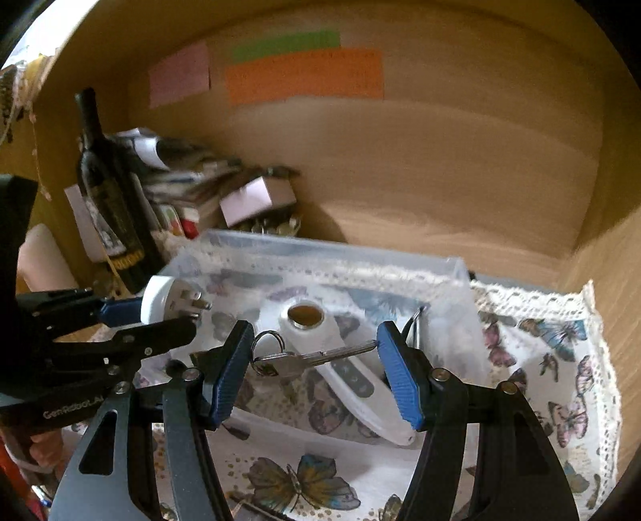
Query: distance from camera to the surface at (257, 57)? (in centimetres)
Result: 22.5 cm
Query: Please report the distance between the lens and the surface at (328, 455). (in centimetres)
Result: 13.6 cm
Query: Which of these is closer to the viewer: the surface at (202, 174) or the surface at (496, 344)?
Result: the surface at (496, 344)
